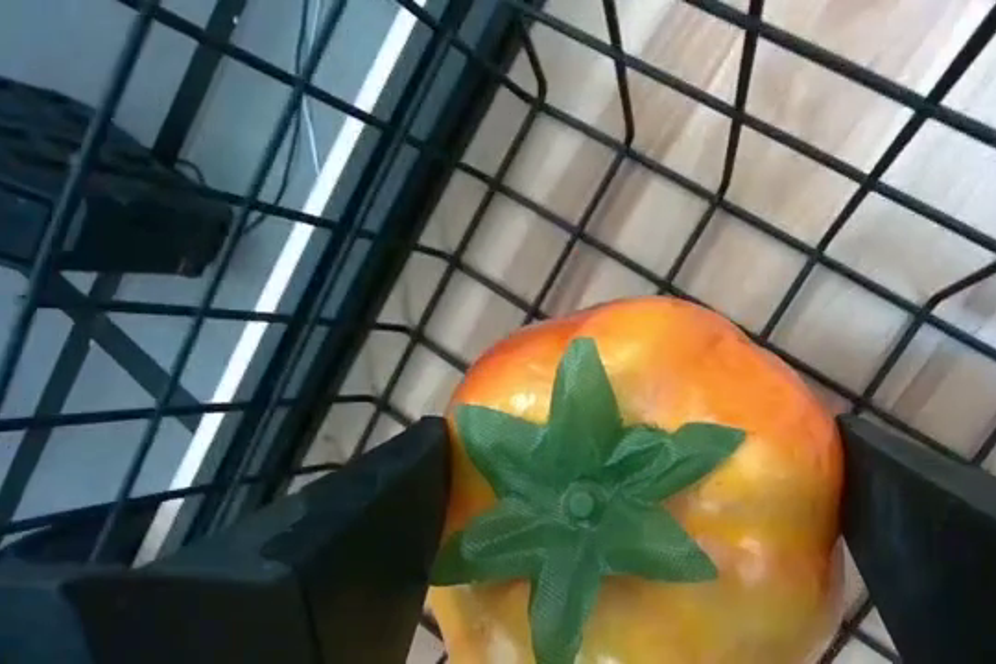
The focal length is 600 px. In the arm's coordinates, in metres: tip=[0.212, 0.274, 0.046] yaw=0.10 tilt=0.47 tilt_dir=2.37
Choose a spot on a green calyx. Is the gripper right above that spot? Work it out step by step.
Green calyx: at (585, 471)
Spot straight below the gripper: (643, 441)
Gap right in the picture ≈ -0.003 m
Gap up in the picture ≈ -0.001 m
Picture right, in the arm's axes = (cos(yaw), sin(yaw)) = (cos(0.10), sin(0.10)) = (0.995, 0.100)
Picture up, in the arm's axes = (-sin(yaw), cos(yaw)) = (-0.100, 0.995)
Move = gap right × picture right + gap up × picture up = -0.003 × (0.995, 0.100) + (-0.001) × (-0.100, 0.995) = (-0.003, -0.001) m
Goal = tip + move = (0.212, 0.274) + (-0.003, -0.001) = (0.209, 0.273) m
Distance to move = √((-0.003)² + (-0.001)²) = 0.003 m
Lined up (within 0.02 m)? 0.003 < 0.02, so yes
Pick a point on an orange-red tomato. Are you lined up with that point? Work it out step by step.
Orange-red tomato: at (690, 371)
Spot straight below the gripper: (643, 441)
Gap right in the picture ≈ 0.010 m
Gap up in the picture ≈ 0.013 m
Picture right, in the arm's axes = (cos(yaw), sin(yaw)) = (cos(0.10), sin(0.10)) = (0.995, 0.100)
Picture up, in the arm's axes = (-sin(yaw), cos(yaw)) = (-0.100, 0.995)
Move = gap right × picture right + gap up × picture up = 0.010 × (0.995, 0.100) + 0.013 × (-0.100, 0.995) = (0.009, 0.014) m
Goal = tip + move = (0.212, 0.274) + (0.009, 0.014) = (0.221, 0.288) m
Distance to move = √(0.009² + 0.014²) = 0.017 m
Lined up (within 0.02 m)? 0.017 < 0.02, so yes
